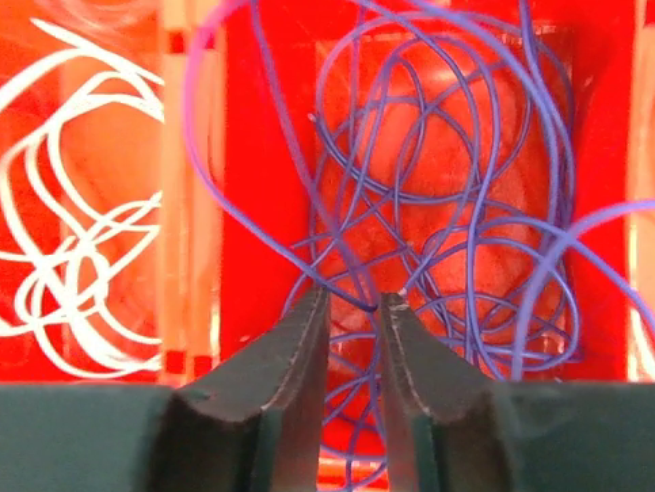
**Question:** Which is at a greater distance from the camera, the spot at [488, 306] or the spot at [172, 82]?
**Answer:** The spot at [488, 306].

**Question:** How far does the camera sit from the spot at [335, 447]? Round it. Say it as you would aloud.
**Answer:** Seven inches.

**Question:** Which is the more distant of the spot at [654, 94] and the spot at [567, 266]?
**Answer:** The spot at [567, 266].

